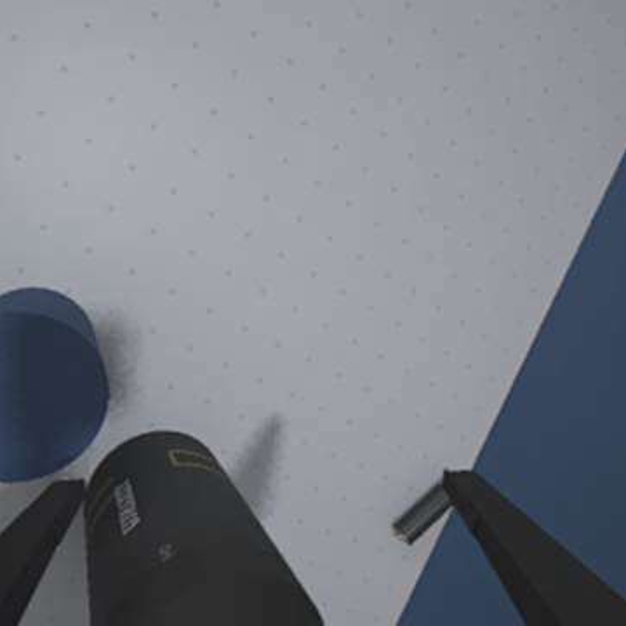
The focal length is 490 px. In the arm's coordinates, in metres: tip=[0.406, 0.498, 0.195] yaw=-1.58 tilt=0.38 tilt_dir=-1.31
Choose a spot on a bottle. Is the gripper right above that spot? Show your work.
Bottle: pixel (181, 543)
Going straight down, the gripper lands at: (165, 360)
Error right in the picture ≈ -0.014 m (measured in the arm's xy plane; from this camera angle, the point appears right of the landing spot)
Error up in the picture ≈ -0.034 m
Picture right, in the arm's axes = (cos(yaw), sin(yaw)) = (cos(-1.58), sin(-1.58)) = (-0.009, -1.000)
Picture up, in the arm's axes = (-sin(yaw), cos(yaw)) = (1.000, -0.009)
Move = error right · picture right + error up · picture up = -0.014 · (-0.009, -1.000) + (-0.034) · (1.000, -0.009) = (-0.034, 0.014) m
Target = tip + move = (0.406, 0.498) + (-0.034, 0.014) = (0.372, 0.512) m
Length of the move = √((-0.034)² + 0.014²) = 0.037 m
Lined up (within 0.02 m)? 0.037 ≥ 0.02, so no
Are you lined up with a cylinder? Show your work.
Cylinder: pixel (14, 388)
Going straight down, the gripper lands at: (165, 360)
Error right in the picture ≈ -0.056 m
Error up in the picture ≈ 0.016 m (measured in the arm's xy plane; from this camera angle, the point appears below the landing spot)
Picture right, in the arm's axes = (cos(yaw), sin(yaw)) = (cos(-1.58), sin(-1.58)) = (-0.009, -1.000)
Picture up, in the arm's axes = (-sin(yaw), cos(yaw)) = (1.000, -0.009)
Move = error right · picture right + error up · picture up = -0.056 · (-0.009, -1.000) + 0.016 · (1.000, -0.009) = (0.017, 0.056) m
Target = tip + move = (0.406, 0.498) + (0.017, 0.056) = (0.423, 0.554) m
Length of the move = √(0.017² + 0.056²) = 0.059 m
Lined up (within 0.02 m)? 0.059 ≥ 0.02, so no
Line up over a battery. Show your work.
Battery: pixel (423, 515)
Going straight down, the gripper lands at: (165, 360)
Error right in the picture ≈ 0.144 m
Error up in the picture ≈ -0.109 m
Picture right, in the arm's axes = (cos(yaw), sin(yaw)) = (cos(-1.58), sin(-1.58)) = (-0.009, -1.000)
Picture up, in the arm's axes = (-sin(yaw), cos(yaw)) = (1.000, -0.009)
Move = error right · picture right + error up · picture up = 0.144 · (-0.009, -1.000) + (-0.109) · (1.000, -0.009) = (-0.110, -0.143) m
Target = tip + move = (0.406, 0.498) + (-0.110, -0.143) = (0.296, 0.355) m
Length of the move = √((-0.110)² + (-0.143)²) = 0.180 m
Lined up before moving (within 0.02 m)? 0.180 ≥ 0.02, so no
